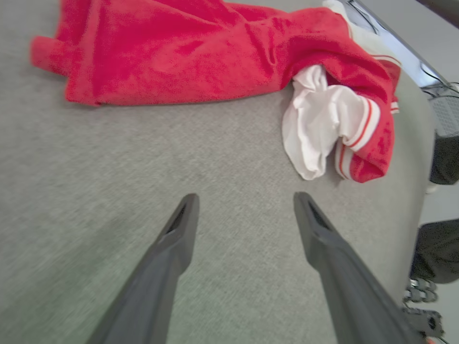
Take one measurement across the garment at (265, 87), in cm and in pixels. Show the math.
Physical size ≈ 26.4 cm
Opposite edges: (67, 78), (394, 93)
Apparent size = √((394 - 67)² + (93 - 78)²) = 327 px
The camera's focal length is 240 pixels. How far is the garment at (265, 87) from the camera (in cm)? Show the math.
Distance from the camera = focal length × physical size / apparent size = 240 × 26.4 / 327 = 19.4 cm
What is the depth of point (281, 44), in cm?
21.7
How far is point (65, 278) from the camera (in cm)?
12.1
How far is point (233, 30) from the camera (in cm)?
20.4
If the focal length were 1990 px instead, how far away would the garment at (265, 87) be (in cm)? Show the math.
Distance from the camera = focal length × physical size / apparent size = 1990 × 26.4 / 327 = 160.7 cm
